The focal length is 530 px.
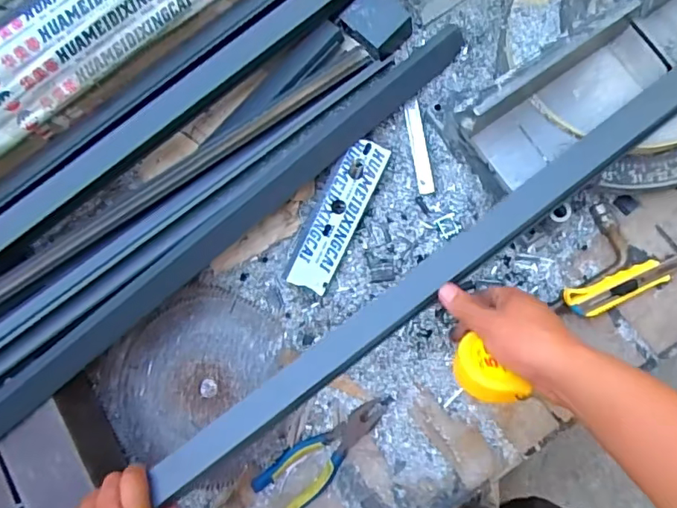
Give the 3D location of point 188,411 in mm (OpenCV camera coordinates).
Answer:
(-194, 204, 692)

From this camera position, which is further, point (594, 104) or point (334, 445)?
point (334, 445)

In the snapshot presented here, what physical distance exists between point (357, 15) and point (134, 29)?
284 mm

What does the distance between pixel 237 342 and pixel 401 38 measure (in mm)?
463

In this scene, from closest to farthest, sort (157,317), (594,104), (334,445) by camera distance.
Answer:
(594,104), (334,445), (157,317)

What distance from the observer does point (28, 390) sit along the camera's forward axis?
619 millimetres

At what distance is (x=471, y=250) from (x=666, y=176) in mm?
259

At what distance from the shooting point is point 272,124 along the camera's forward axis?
2.312ft

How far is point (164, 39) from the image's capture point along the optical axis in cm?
70.7

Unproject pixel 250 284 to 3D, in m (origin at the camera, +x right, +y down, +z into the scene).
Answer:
(-0.118, 0.042, 0.716)

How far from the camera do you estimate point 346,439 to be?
657mm

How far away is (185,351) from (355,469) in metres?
0.271

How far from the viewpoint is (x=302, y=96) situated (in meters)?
0.708

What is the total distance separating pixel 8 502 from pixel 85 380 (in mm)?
153

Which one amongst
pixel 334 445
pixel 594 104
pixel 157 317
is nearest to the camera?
pixel 594 104

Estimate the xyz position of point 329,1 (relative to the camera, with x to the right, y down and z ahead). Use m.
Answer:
(-0.011, -0.340, 0.710)

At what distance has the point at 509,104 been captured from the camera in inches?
23.94

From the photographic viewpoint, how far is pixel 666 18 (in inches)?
23.71

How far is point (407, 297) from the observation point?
0.575 m

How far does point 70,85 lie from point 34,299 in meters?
0.273

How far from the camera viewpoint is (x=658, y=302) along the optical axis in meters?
0.621

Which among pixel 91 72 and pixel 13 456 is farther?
pixel 91 72

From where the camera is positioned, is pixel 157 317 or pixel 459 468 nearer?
pixel 459 468
